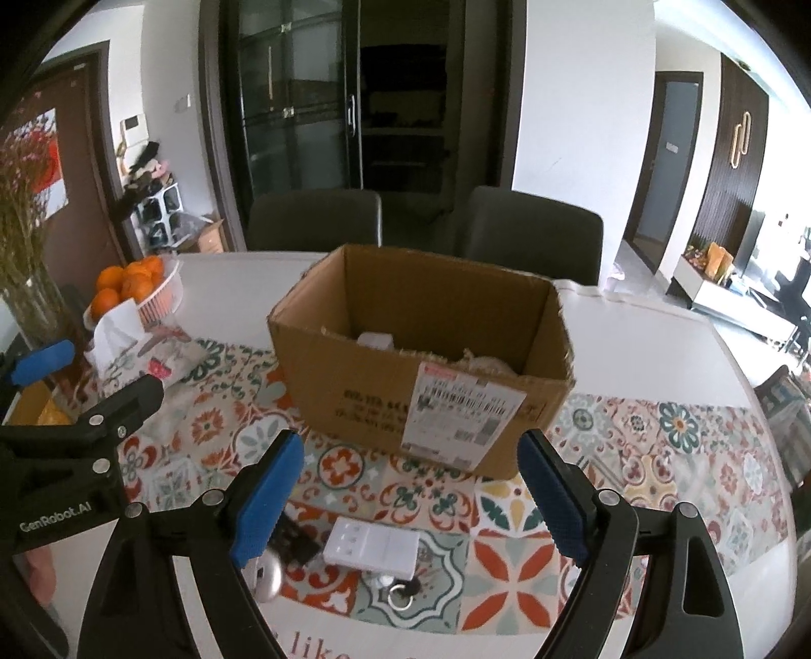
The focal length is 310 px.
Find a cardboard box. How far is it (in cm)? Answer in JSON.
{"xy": [440, 305], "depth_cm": 34.4}
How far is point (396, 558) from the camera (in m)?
0.215
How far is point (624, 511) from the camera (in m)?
0.061
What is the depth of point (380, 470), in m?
0.304
